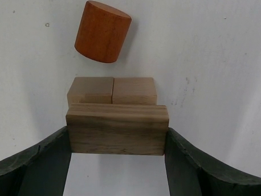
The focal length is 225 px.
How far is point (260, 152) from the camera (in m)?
0.211
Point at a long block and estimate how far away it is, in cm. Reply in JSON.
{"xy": [116, 129], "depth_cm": 13.3}
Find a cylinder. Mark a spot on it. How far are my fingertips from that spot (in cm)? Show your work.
Where the fingertips would meet: pixel (117, 131), depth ≈ 14.9 cm
Cylinder: pixel (103, 31), depth ≈ 12.9 cm
Forward = object depth − fingertip depth = 12.9 − 14.9 = -2.0 cm
Right of the fingertips ≈ -0.8 cm
Down from the fingertips ≈ -6.0 cm
Distance = √(forward² + right² + down²) = √((-2.0)² + (-0.8)² + (-6.0)²) = 6.4 cm
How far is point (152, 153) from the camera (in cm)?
14.3
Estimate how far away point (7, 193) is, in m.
0.070
